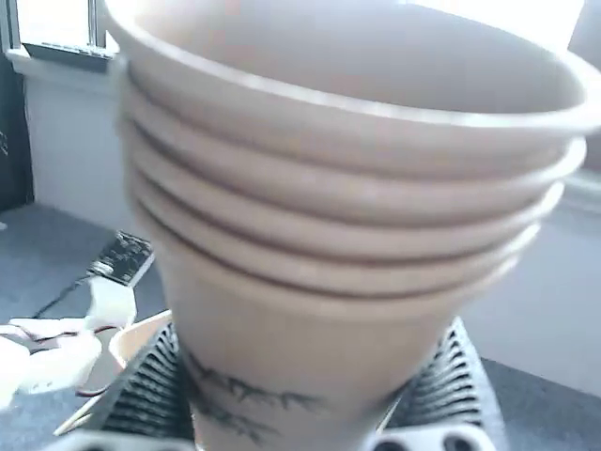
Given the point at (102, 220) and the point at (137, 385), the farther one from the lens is the point at (102, 220).
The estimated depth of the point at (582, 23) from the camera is 51.9 centimetres.
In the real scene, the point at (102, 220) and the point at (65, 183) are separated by 9.4 centimetres, point to point.
